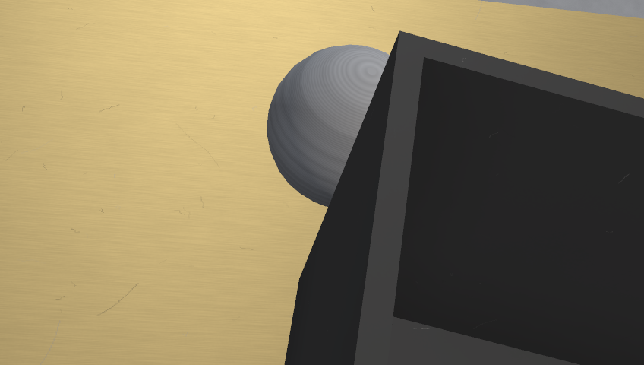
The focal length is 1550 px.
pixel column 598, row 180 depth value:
46 centimetres
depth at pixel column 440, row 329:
52 centimetres
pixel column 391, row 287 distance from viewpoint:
37 centimetres
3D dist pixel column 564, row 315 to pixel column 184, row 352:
12 centimetres
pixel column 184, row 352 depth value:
49 centimetres
